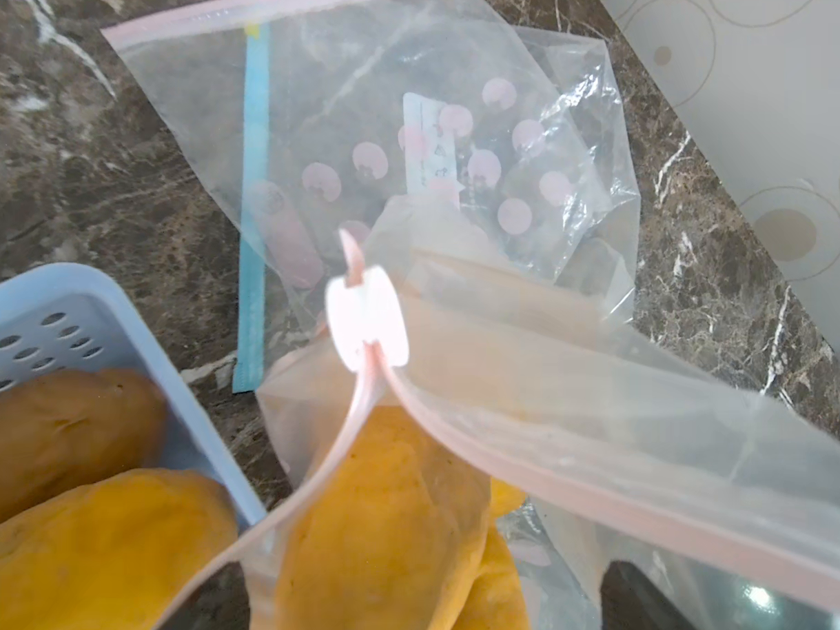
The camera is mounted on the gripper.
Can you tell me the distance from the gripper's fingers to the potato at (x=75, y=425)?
14.9 centimeters
